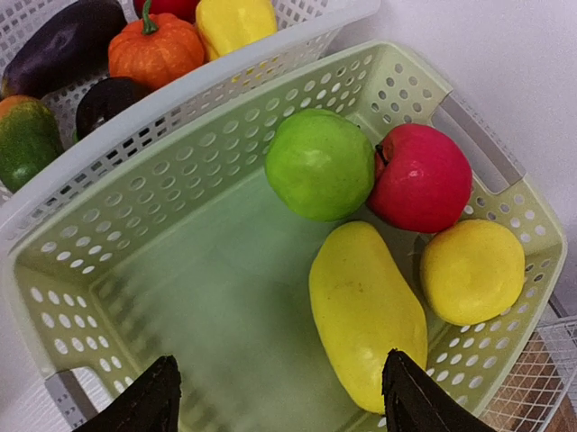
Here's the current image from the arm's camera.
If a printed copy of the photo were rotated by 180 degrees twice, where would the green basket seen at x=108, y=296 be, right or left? left
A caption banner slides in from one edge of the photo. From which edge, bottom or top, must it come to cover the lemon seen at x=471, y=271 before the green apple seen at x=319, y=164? bottom
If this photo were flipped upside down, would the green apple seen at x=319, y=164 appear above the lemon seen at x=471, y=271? no
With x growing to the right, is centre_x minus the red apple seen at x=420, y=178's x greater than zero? no
